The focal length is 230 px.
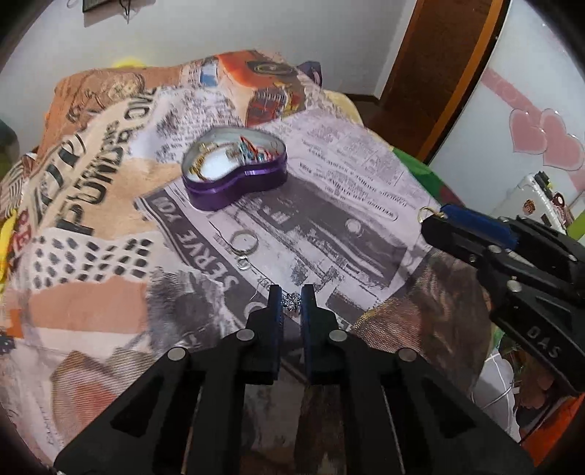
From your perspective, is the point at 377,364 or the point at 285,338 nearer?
the point at 377,364

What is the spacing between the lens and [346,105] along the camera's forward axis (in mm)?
464

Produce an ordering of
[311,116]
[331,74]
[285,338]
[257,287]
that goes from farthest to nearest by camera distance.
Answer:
[331,74] > [311,116] > [257,287] > [285,338]

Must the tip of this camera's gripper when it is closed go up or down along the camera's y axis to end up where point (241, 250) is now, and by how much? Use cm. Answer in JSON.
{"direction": "up", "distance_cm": 2.3}

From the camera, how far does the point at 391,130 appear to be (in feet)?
5.201

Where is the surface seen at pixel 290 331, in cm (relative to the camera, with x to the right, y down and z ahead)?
(-0.2, 5.8, 12.7)

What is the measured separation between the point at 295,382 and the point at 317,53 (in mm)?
1777

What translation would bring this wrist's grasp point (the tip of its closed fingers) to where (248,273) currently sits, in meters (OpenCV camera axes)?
(-0.031, -0.009, 0.022)

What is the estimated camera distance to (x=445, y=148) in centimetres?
91.2

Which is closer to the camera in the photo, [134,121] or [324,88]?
[134,121]

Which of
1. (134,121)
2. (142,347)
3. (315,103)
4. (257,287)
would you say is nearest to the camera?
(142,347)

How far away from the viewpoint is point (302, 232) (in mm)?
177

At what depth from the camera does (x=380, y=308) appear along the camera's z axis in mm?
141

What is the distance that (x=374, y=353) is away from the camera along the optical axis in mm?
69

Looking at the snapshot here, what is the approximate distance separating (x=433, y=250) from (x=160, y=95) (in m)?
0.400

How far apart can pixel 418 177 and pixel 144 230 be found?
318mm

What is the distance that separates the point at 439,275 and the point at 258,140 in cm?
21.3

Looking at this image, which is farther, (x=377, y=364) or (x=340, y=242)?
(x=340, y=242)

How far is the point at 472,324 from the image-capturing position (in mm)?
143

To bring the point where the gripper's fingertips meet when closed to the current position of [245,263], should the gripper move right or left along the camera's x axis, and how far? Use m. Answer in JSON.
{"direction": "left", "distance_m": 0.034}

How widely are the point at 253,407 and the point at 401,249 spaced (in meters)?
0.159

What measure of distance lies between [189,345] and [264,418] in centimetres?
5.7

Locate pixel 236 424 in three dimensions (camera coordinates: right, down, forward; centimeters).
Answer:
(-1.5, 5.1, 4.3)

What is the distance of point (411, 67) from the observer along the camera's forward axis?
4.205ft

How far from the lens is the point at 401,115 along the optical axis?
5.302 ft

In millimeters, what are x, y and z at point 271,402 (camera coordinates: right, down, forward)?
(-12, 88, 95)

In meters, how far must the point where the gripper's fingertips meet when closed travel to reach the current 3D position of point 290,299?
0.015
